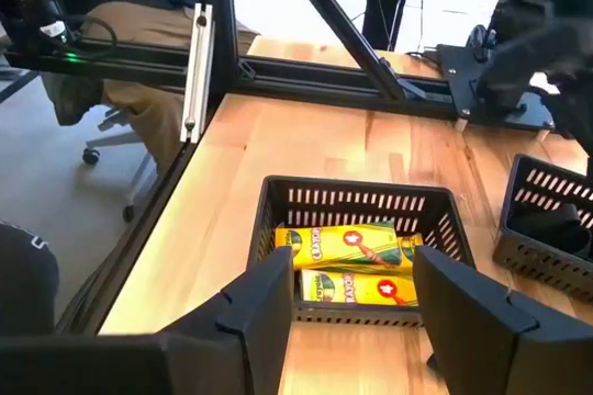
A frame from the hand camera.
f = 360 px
Does the black basket at (301, 202) sit on the left-hand side of the gripper in this picture? Yep
How deep is the black basket at (301, 202) relative to the fingertips, in the gripper's pointing direction? 18.3 cm
